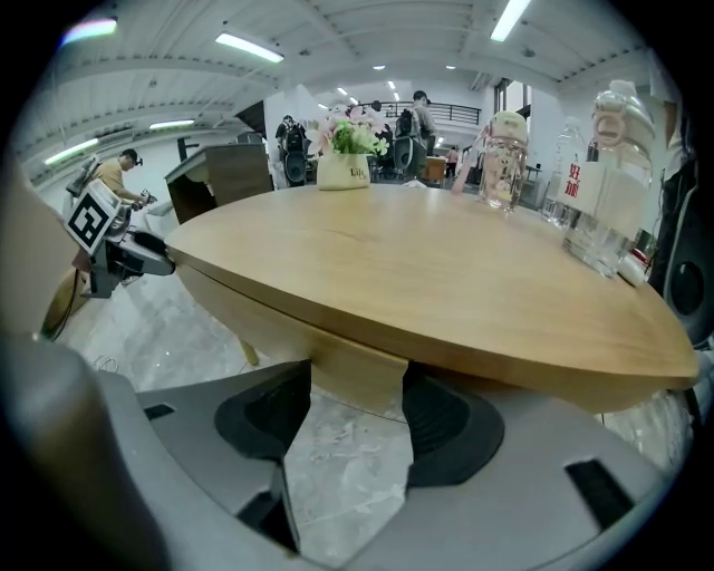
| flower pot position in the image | (344, 167) |
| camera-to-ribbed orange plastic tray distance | Can't see any ribbed orange plastic tray |
